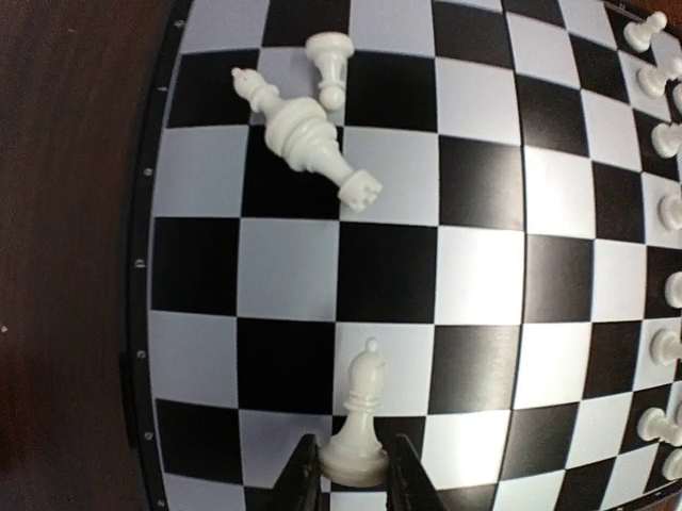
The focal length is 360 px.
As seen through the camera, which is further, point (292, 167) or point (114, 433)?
point (114, 433)

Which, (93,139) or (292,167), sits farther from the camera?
(93,139)

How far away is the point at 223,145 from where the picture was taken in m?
0.11

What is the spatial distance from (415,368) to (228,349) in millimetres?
61

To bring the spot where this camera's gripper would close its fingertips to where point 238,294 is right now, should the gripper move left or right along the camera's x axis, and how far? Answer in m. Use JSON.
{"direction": "left", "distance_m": 0.037}

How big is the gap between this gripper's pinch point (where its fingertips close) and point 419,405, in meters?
0.03

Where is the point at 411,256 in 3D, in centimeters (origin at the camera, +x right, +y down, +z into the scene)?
(1.9, -0.3, 11.2)

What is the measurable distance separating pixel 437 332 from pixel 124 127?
0.487ft

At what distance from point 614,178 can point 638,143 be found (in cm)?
2.7

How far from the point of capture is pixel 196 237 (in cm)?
10.9

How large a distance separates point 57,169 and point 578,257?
0.22 m

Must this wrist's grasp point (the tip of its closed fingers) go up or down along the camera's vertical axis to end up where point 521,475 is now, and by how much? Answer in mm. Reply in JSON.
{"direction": "down", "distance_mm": 29}

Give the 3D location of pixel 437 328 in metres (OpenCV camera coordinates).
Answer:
(0.028, 0.020, 0.112)

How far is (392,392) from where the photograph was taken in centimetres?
11.2

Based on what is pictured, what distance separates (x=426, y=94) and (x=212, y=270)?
0.09 m

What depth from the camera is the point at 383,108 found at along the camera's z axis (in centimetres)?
11.2

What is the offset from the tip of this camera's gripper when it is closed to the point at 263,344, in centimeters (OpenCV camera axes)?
(-2.9, -2.8, 1.7)

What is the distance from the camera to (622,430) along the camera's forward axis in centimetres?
11.6

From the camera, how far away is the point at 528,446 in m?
0.11

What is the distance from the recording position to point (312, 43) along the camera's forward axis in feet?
0.33

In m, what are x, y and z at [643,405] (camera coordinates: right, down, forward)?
(0.131, 0.063, 0.116)

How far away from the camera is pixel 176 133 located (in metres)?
0.11

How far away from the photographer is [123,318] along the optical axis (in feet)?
0.35
